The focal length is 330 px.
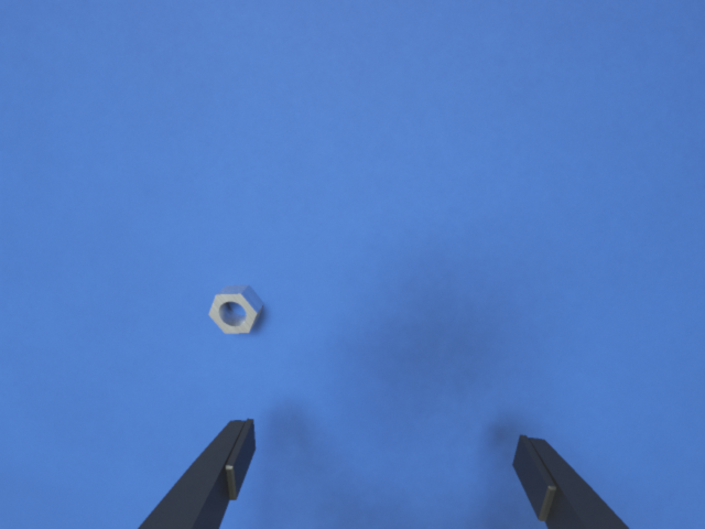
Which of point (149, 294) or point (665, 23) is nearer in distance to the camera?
point (665, 23)

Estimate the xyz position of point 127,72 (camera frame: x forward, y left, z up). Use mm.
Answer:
(103, 70, 60)

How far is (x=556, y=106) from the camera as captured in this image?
97 mm

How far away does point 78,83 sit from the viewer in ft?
0.344

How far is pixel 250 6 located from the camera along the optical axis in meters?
0.094

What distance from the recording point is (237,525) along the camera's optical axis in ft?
0.575

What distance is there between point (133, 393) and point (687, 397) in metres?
0.230

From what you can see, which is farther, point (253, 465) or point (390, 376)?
point (253, 465)

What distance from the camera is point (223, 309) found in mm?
124

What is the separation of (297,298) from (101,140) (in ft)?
0.279

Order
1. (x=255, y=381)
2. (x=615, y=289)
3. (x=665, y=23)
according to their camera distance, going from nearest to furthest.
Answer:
(x=665, y=23), (x=615, y=289), (x=255, y=381)

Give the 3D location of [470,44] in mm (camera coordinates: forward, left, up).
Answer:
(93, -34, 62)

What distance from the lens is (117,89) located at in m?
0.105

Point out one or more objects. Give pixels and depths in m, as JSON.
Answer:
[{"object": "nut", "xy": [231, 317], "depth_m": 0.126}]

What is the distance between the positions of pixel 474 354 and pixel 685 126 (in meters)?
0.096

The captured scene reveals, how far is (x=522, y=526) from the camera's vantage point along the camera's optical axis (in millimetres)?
159

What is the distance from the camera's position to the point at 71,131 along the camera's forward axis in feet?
0.362

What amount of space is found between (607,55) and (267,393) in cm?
16.6
